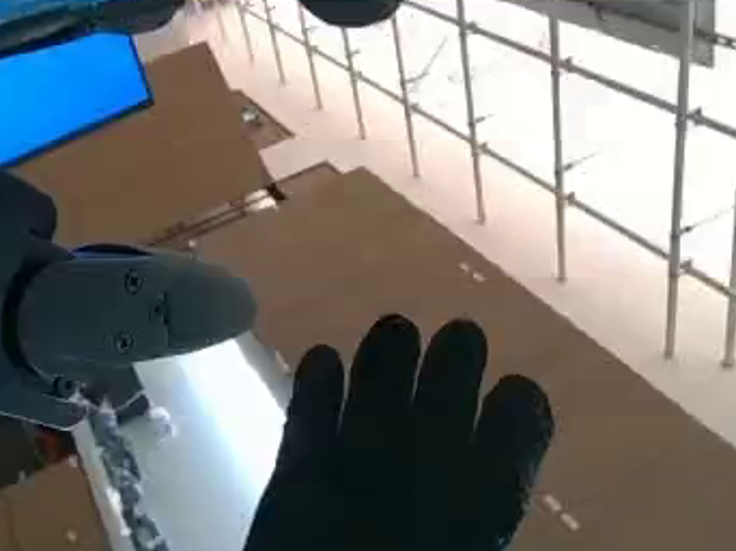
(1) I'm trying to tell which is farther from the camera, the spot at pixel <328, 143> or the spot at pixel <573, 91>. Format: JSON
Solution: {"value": "spot at pixel <328, 143>"}
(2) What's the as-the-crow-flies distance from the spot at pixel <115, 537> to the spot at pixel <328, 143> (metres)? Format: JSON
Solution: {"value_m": 2.66}
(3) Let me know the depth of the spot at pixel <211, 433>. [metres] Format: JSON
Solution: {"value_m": 3.01}
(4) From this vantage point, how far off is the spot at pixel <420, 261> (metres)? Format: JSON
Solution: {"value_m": 3.39}
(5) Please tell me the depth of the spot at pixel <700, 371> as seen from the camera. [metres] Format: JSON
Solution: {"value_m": 3.11}
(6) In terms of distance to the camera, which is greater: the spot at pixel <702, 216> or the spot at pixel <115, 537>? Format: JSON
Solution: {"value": "spot at pixel <702, 216>"}
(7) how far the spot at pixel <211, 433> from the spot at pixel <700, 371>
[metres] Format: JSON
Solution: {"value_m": 1.70}
